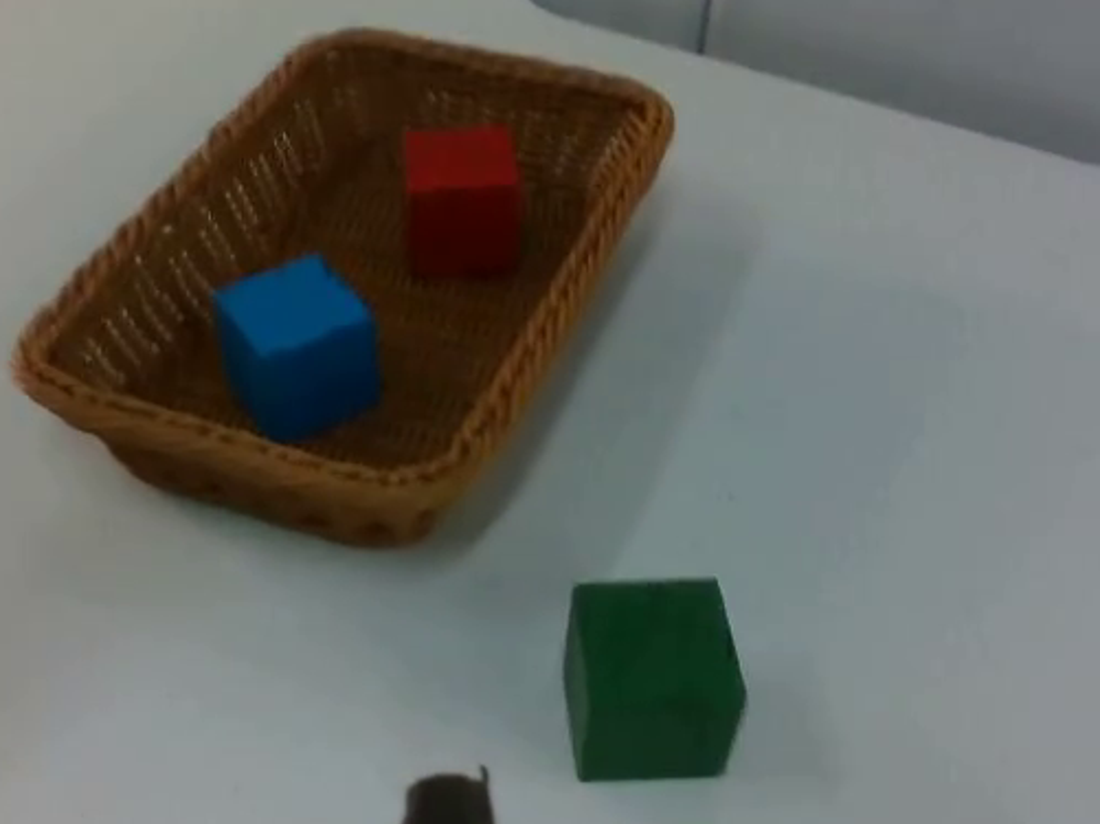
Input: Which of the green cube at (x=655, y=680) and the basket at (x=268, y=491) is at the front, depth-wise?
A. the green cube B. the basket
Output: A.
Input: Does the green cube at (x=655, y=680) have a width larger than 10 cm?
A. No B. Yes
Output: A.
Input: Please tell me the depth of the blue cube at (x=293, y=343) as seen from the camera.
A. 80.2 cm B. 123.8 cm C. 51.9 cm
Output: C.
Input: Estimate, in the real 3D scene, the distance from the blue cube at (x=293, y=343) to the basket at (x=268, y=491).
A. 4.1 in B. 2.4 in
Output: B.
